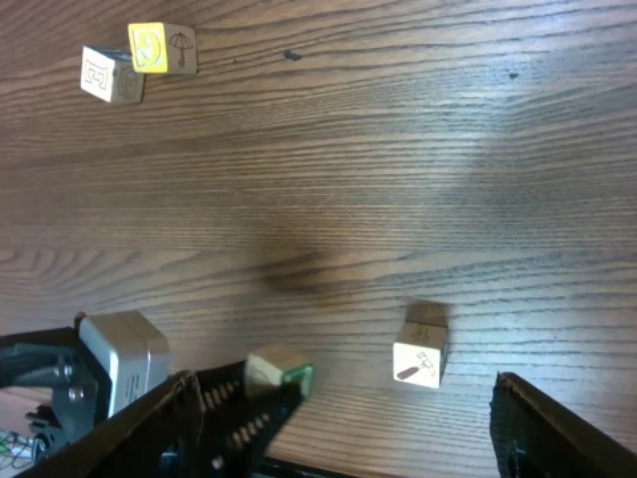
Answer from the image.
If the photo were flipped upside down, which of the hammer block located at x=420, y=347 or the hammer-marked block located at x=163, y=41 would end up nearer the top edge?
the hammer block

The hammer-marked block located at x=163, y=41 would end up on which side, left or right, if the picture were turned through 180°?
right

If the robot turns its camera a little to the right, does the hammer block located at x=420, y=347 move toward the middle of the view?
yes

If the hammer block located at x=420, y=347 and the hammer-marked block located at x=163, y=41 were both pushed rightward across the camera's view, which of the hammer-marked block located at x=163, y=41 or the hammer block located at x=420, y=347 would be in the lead?
the hammer block

